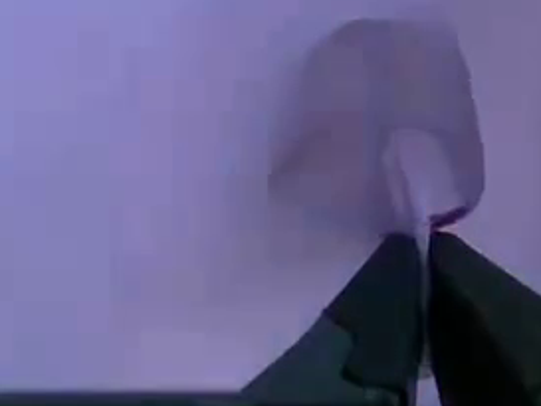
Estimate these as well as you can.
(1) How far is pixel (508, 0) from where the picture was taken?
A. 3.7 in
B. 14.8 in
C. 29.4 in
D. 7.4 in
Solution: D
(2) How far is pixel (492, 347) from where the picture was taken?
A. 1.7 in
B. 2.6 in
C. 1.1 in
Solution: B
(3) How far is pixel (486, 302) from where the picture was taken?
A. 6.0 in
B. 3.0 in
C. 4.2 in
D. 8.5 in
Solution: B
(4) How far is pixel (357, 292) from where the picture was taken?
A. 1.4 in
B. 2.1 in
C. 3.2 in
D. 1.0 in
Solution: C
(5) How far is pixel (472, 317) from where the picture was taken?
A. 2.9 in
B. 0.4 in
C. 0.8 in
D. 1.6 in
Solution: A
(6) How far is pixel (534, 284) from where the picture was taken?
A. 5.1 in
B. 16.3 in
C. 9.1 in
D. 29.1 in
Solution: C
